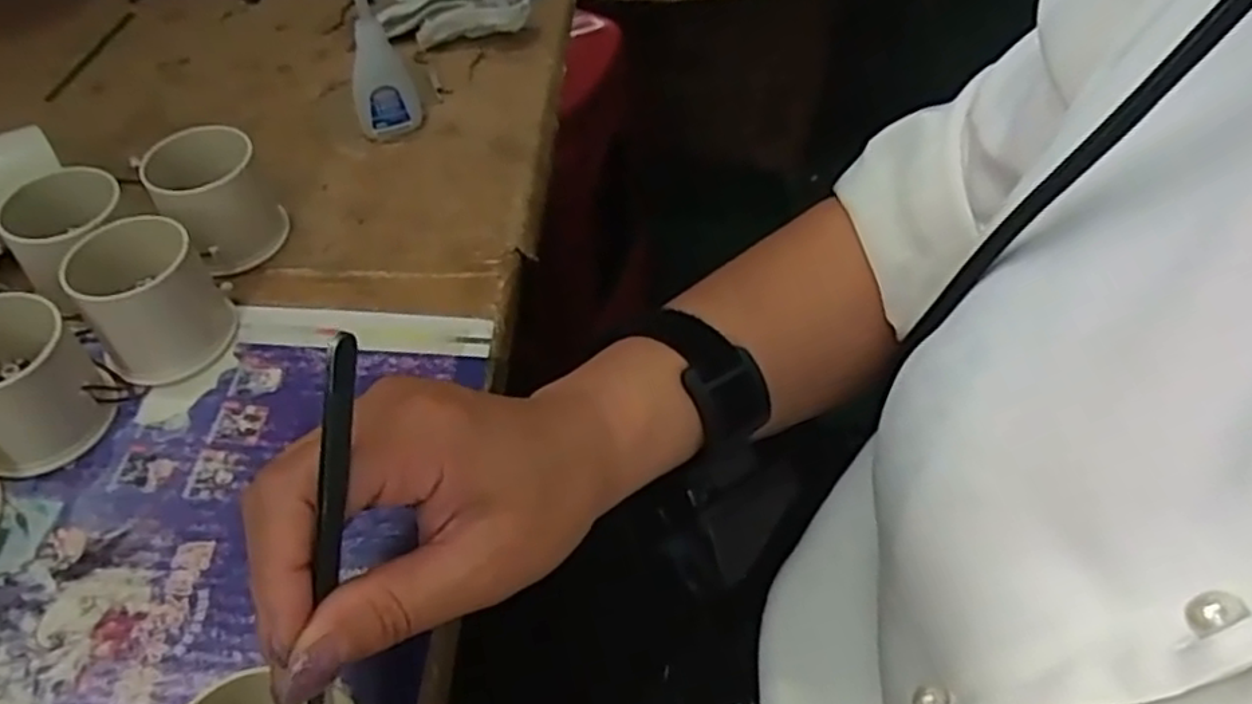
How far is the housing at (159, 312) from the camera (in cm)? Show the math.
Edges: (103, 225), (196, 374)
Actual size ≈ 7.6 cm
Apparent size = sqrt((196 - 103)^2 + (374 - 225)^2) = 176 px
Focal length ≈ 820 px
Distance = focal length * actual size / apparent size = 820 * 7.6 / 176 = 35.4 cm
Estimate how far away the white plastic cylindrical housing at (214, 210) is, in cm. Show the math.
Edges: (182, 130), (253, 270)
Actual size ≈ 7.5 cm
Apparent size = sqrt((253 - 182)^2 + (270 - 130)^2) = 157 px
Distance = focal length * actual size / apparent size = 820 * 7.5 / 157 = 39.2 cm
